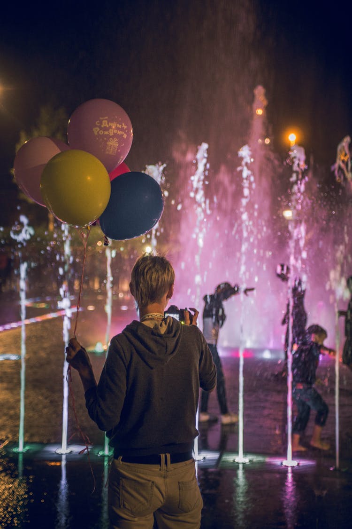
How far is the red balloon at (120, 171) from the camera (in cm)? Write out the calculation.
Opposite edges: (109, 177), (128, 167)
Real size ≈ 16.2 cm
Size in pixels = √((128 - 109)² + (177 - 167)²) = 21 px
Focal length ≈ 530 px
Depth = focal length × real size / size in pixels = 530 × 16.2 / 21 = 408.9 cm
